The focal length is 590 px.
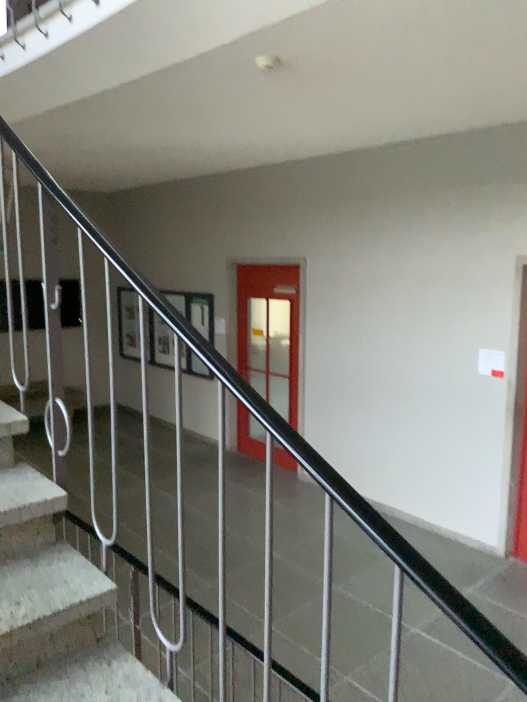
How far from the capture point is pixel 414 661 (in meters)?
3.52

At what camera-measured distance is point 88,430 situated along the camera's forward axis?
171cm

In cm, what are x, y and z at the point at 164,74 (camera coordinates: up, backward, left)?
(145, -317, 53)

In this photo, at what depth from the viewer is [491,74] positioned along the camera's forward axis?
316 cm

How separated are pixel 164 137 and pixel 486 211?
8.61 feet

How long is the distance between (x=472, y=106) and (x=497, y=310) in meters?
1.57

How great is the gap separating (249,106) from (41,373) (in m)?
2.54

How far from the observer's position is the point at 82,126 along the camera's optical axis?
169 inches

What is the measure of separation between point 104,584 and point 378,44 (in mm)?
2565

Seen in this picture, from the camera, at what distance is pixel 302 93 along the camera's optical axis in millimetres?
3512

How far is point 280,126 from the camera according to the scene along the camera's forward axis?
4.39 meters

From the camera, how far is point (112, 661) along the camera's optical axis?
1.49 meters

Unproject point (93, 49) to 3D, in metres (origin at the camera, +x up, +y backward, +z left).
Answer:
(1.58, -3.15, 0.91)

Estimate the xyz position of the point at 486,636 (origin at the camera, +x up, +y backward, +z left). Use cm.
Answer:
(-42, -83, -32)

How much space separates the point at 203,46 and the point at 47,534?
7.46ft

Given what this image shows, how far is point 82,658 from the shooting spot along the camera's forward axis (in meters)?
1.50

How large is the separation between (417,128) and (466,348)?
1.81 metres

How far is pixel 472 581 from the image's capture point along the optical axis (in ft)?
15.4
